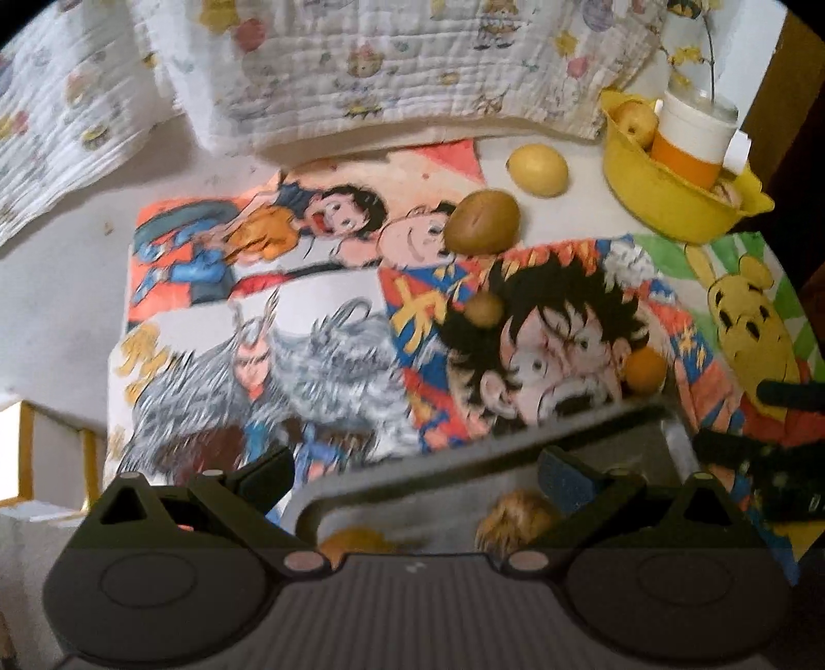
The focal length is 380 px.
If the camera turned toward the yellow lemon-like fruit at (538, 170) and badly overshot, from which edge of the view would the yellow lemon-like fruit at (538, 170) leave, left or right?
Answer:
left
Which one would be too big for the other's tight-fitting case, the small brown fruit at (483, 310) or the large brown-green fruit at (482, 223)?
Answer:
the large brown-green fruit
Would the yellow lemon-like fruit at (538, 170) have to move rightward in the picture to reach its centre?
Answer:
no
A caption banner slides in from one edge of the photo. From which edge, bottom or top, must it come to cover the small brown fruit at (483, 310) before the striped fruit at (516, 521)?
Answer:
top
